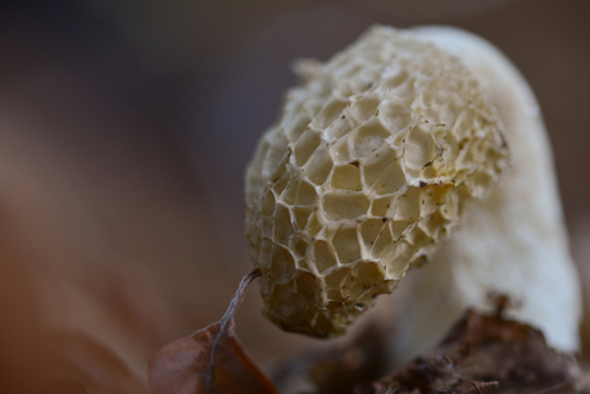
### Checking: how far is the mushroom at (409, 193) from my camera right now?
Around 0.111 m.

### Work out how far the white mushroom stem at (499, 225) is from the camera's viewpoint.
The white mushroom stem at (499, 225) sits about 0.158 m away.

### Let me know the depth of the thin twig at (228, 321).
The depth is 0.106 m.

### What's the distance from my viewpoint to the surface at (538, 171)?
Roughly 0.160 m.

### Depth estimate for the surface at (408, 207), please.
0.111 m or so.

